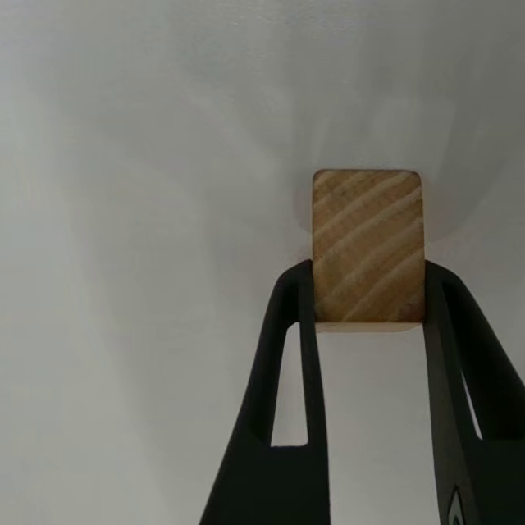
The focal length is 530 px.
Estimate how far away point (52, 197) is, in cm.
12.9
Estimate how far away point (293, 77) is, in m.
0.109
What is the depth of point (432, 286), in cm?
11.5
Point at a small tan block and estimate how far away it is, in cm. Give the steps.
Position in the image: (367, 243)
Opposite edges: (368, 170), (368, 324)
Apparent size = 324 - 170 = 154 px
True size ≈ 3.4 cm
Depth = focal length × true size / apparent size = 530 × 3.4 / 154 = 11.7 cm
